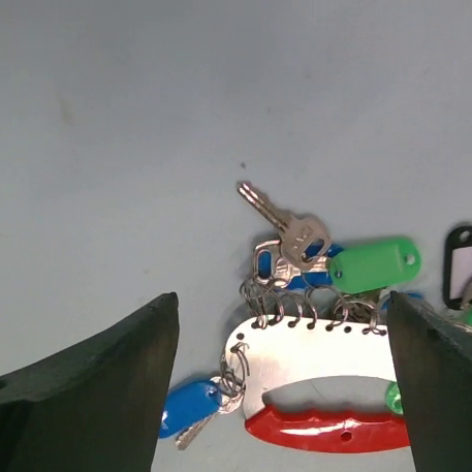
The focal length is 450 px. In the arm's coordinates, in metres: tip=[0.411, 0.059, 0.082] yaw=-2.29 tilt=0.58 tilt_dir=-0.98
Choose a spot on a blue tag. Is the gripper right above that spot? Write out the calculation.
Blue tag: pixel (194, 400)
Where the gripper would land: (260, 245)
Offset right in the image ~ -0.037 m
Offset up in the image ~ -0.083 m
Image right, in the arm's axes = (cos(yaw), sin(yaw)) = (cos(-2.29), sin(-2.29)) = (-0.659, -0.752)
Image up, in the arm's axes = (-sin(yaw), cos(yaw)) = (0.752, -0.659)
Move = offset right * image right + offset up * image up = -0.037 * (-0.659, -0.752) + (-0.083) * (0.752, -0.659) = (-0.038, 0.083) m
New position = tip + move = (0.411, 0.059) + (-0.038, 0.083) = (0.373, 0.142) m
Length of the move = sqrt((-0.038)**2 + 0.083**2) = 0.091 m
Lined up (within 0.02 m)? 0.091 >= 0.02, so no
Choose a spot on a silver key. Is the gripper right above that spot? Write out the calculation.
Silver key: pixel (304, 231)
Where the gripper would land: (260, 245)
Offset right in the image ~ 0.022 m
Offset up in the image ~ 0.006 m
Image right, in the arm's axes = (cos(yaw), sin(yaw)) = (cos(-2.29), sin(-2.29)) = (-0.659, -0.752)
Image up, in the arm's axes = (-sin(yaw), cos(yaw)) = (0.752, -0.659)
Move = offset right * image right + offset up * image up = 0.022 * (-0.659, -0.752) + 0.006 * (0.752, -0.659) = (-0.010, -0.020) m
New position = tip + move = (0.411, 0.059) + (-0.010, -0.020) = (0.401, 0.039) m
Length of the move = sqrt((-0.010)**2 + (-0.020)**2) = 0.022 m
Lined up (within 0.02 m)? 0.022 >= 0.02, so no
